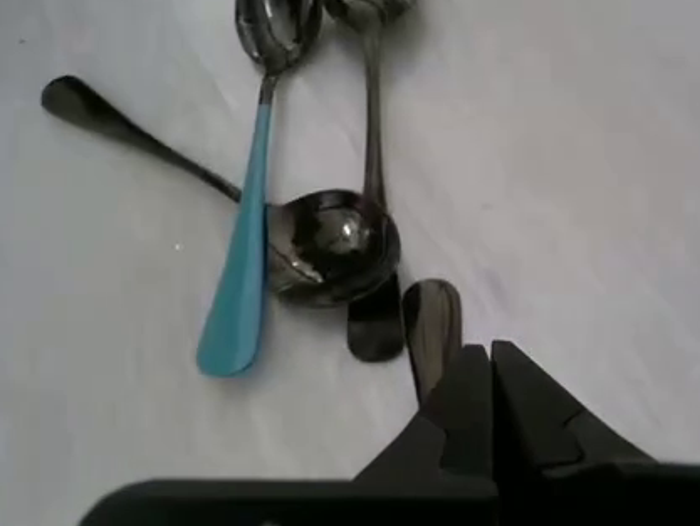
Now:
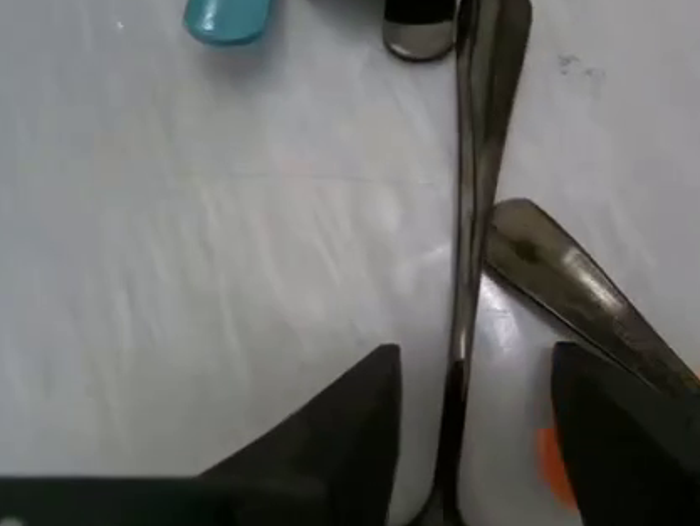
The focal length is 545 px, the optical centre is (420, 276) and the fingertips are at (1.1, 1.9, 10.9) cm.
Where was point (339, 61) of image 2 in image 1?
[318, 360]
